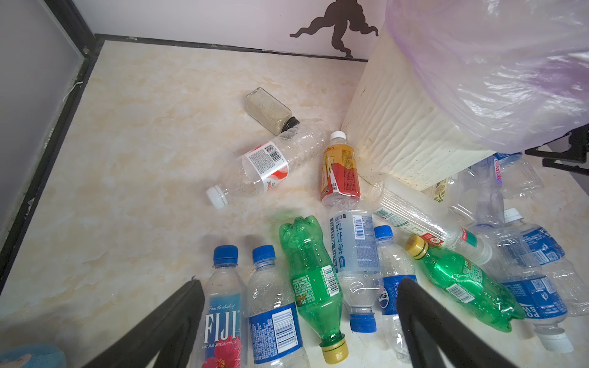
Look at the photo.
- Which one's closer to my fingers, the red-and-white label at pixel (267, 159) or the green bottle at pixel (313, 280)?
- The green bottle is nearer.
